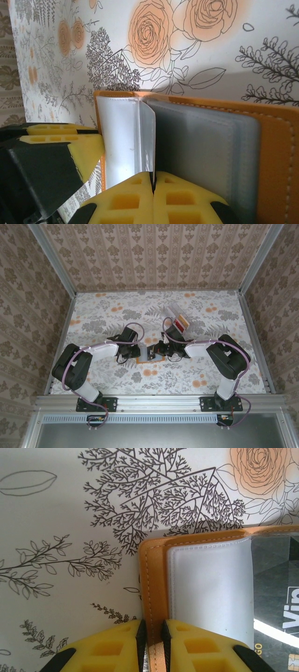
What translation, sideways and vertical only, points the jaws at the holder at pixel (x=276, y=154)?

right by 0.040 meters, up by 0.034 meters

